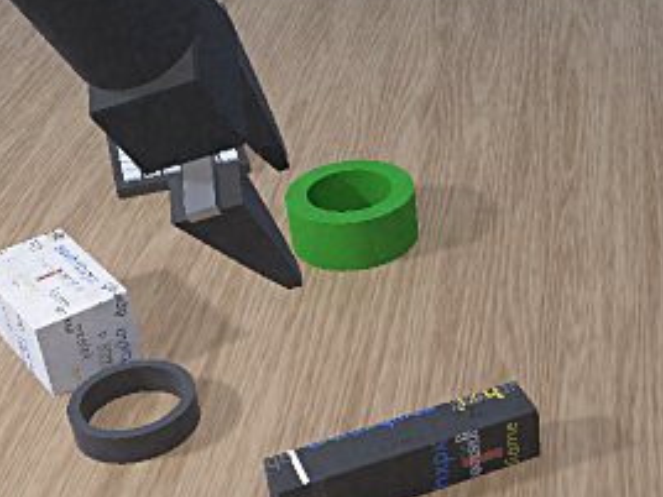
the depth at the box @ (58, 310) (cm)? Answer: 103 cm.
the depth at point (16, 132) (cm)? Answer: 147 cm.
the depth at point (11, 260) (cm)? Answer: 110 cm.
the depth at point (350, 154) (cm)? Answer: 134 cm.
the depth at point (641, 270) (cm)? Answer: 110 cm.
the depth at point (154, 369) (cm)? Answer: 102 cm.
